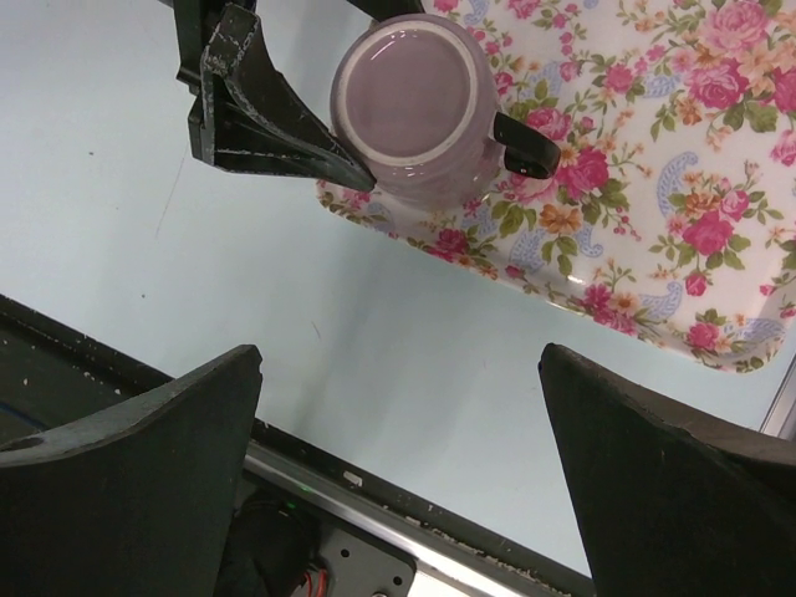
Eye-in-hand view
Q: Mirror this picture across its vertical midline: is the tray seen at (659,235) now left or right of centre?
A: Left.
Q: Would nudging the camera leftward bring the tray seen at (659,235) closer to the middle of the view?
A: No.
